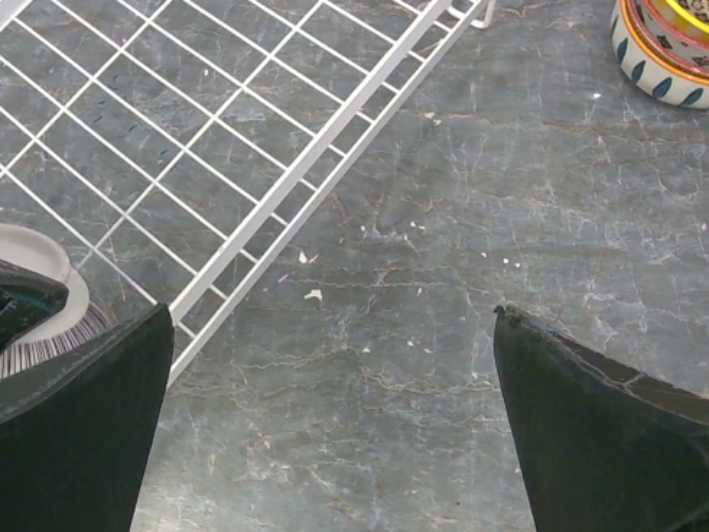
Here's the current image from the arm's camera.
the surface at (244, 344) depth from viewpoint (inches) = 13
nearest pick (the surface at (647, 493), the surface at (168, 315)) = surface at (647, 493)
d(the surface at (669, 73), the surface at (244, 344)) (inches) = 11
